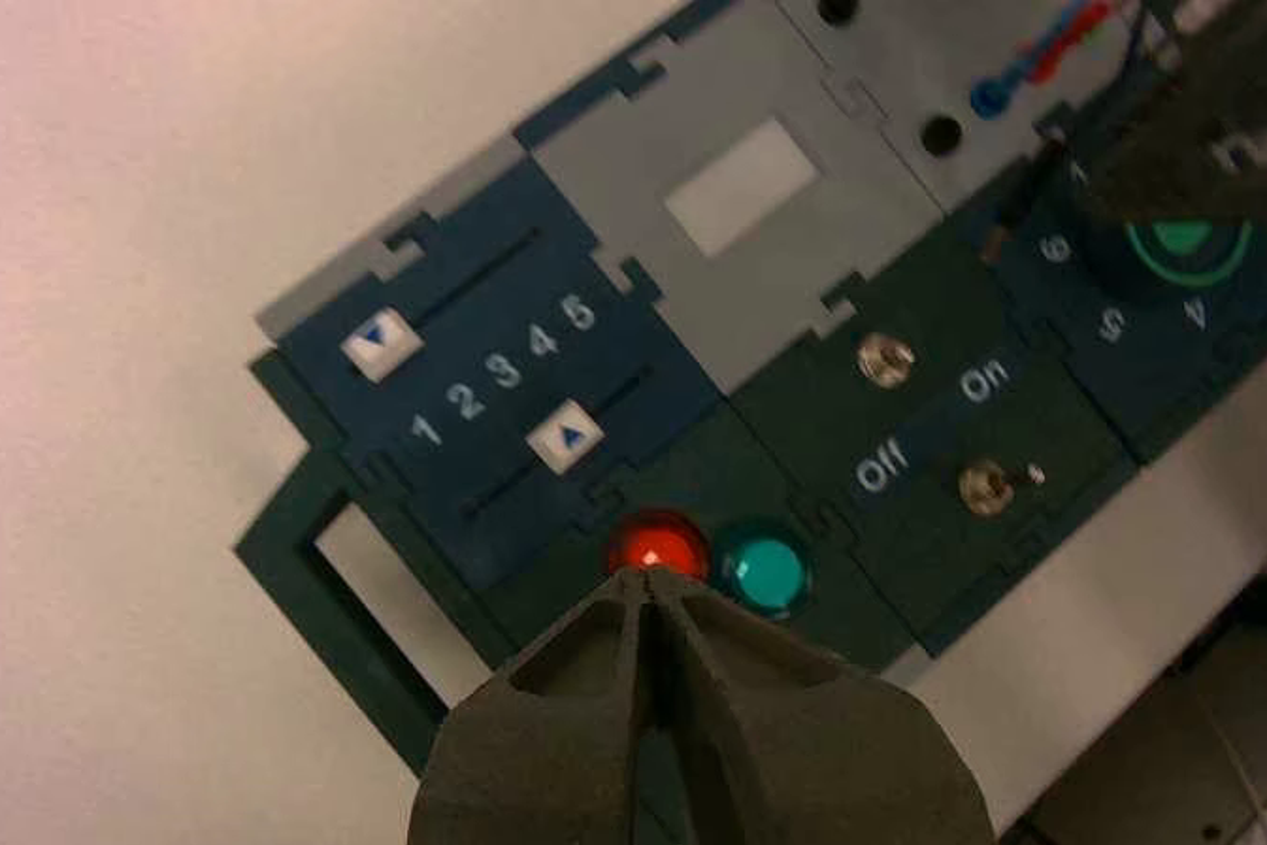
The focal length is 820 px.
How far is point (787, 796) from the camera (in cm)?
7.1
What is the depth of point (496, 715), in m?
0.084
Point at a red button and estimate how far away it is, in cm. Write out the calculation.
Location: (657, 538)
Edge pixels: (612, 539), (708, 547)
Apparent size = sqrt((708 - 612)^2 + (547 - 539)^2) = 96 px
Actual size ≈ 2.9 cm
Depth = focal length * actual size / apparent size = 820 * 2.9 / 96 = 24.8 cm
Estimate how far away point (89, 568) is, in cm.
31.9
